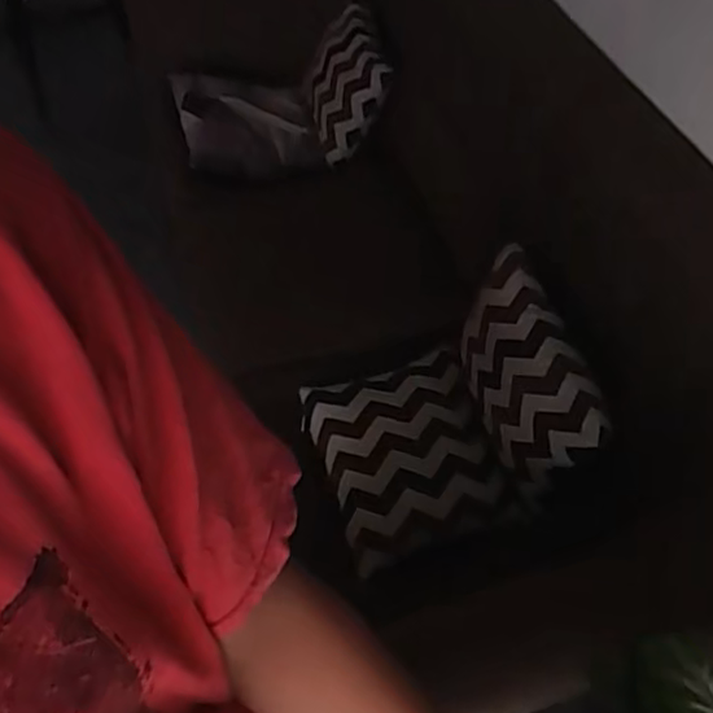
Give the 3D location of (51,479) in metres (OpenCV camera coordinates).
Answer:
(-0.098, 0.039, 0.239)

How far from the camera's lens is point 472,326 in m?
1.206

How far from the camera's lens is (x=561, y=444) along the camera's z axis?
104.5 cm

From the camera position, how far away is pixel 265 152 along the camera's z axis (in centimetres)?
177.3

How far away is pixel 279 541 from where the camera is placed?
0.397m

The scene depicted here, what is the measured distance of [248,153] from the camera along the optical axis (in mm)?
1777

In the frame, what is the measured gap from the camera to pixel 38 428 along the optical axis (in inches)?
9.18

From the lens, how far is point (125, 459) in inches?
10.42

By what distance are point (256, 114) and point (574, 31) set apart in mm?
815

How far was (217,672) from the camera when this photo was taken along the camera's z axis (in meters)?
0.387

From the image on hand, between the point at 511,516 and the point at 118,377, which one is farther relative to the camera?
the point at 511,516

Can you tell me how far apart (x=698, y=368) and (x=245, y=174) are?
1.168 metres

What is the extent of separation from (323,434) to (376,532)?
18.5 cm

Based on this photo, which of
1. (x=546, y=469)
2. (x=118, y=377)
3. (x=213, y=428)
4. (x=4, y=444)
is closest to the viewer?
(x=4, y=444)

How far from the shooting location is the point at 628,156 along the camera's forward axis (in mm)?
1304

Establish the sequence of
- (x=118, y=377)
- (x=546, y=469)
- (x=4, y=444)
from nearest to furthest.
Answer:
(x=4, y=444) → (x=118, y=377) → (x=546, y=469)

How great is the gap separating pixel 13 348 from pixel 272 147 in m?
1.645

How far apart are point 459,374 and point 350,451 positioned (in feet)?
0.753

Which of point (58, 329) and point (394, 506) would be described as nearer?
point (58, 329)

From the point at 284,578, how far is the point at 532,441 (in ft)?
2.371

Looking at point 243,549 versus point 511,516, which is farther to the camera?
point 511,516

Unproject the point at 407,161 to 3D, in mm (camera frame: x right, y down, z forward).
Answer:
(112, -427, 1635)

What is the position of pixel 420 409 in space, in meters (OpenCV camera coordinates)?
(0.106, 0.086, 1.229)
